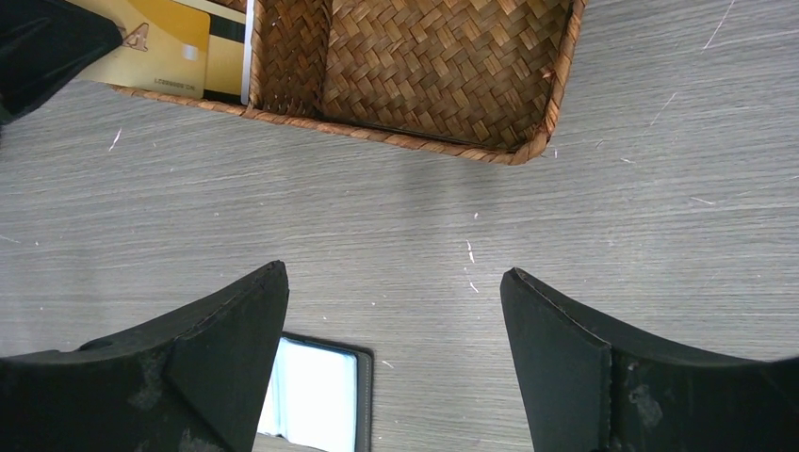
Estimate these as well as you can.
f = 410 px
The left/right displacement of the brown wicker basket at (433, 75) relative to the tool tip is 23 mm to the right.
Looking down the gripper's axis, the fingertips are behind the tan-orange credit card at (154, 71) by 135 mm.
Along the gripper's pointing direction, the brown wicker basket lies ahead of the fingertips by 159 mm.
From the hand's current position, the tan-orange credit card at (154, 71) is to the left.
